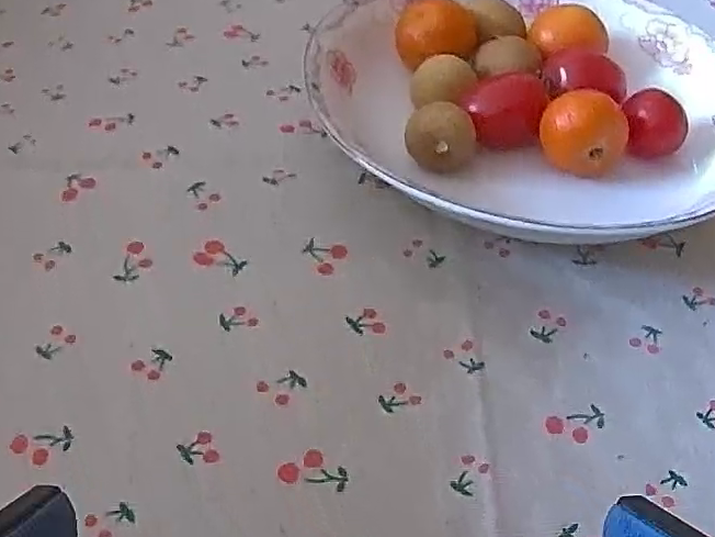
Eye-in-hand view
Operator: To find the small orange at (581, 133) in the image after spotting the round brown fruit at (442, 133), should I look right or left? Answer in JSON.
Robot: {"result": "right"}
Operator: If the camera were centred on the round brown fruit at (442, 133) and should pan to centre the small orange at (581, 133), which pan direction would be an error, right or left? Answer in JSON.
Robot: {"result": "left"}
